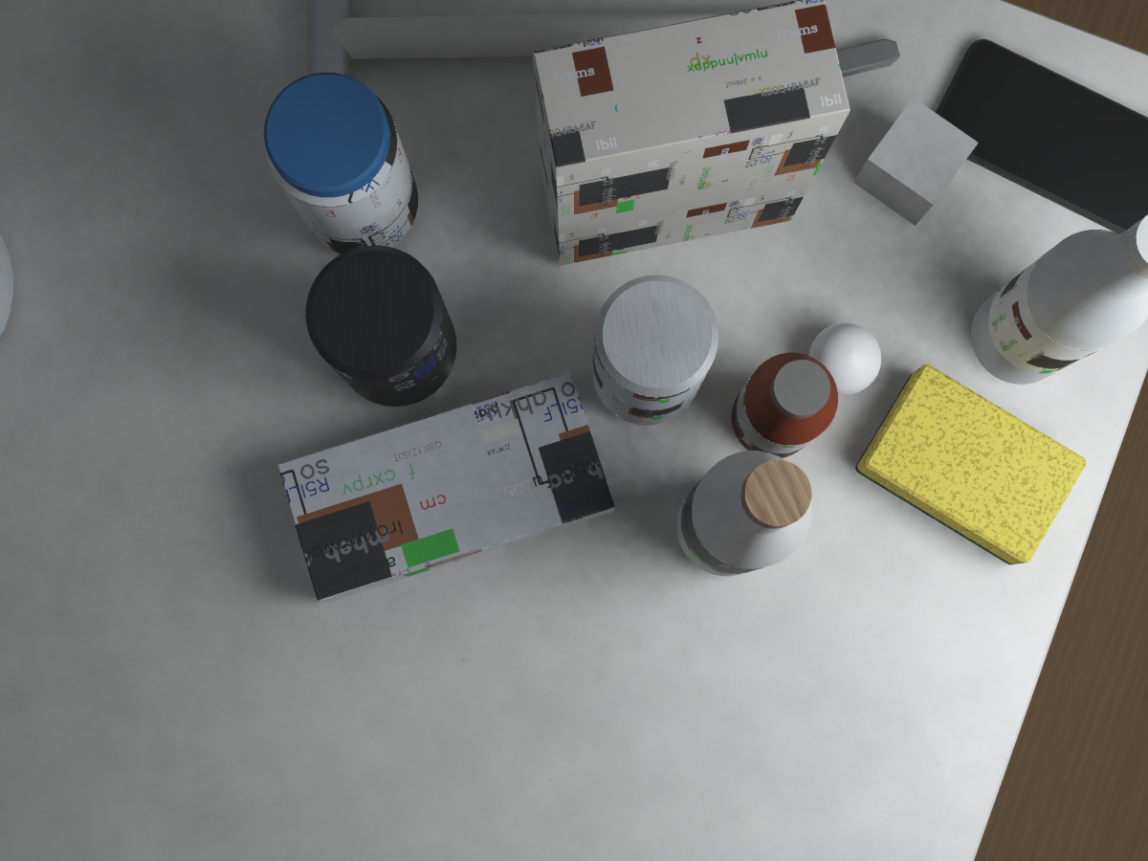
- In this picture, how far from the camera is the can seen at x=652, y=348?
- 78.9 cm
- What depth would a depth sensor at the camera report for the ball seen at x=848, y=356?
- 86.9 cm
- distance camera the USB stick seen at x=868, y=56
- 92.7 cm
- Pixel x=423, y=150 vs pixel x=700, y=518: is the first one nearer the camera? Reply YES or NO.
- NO
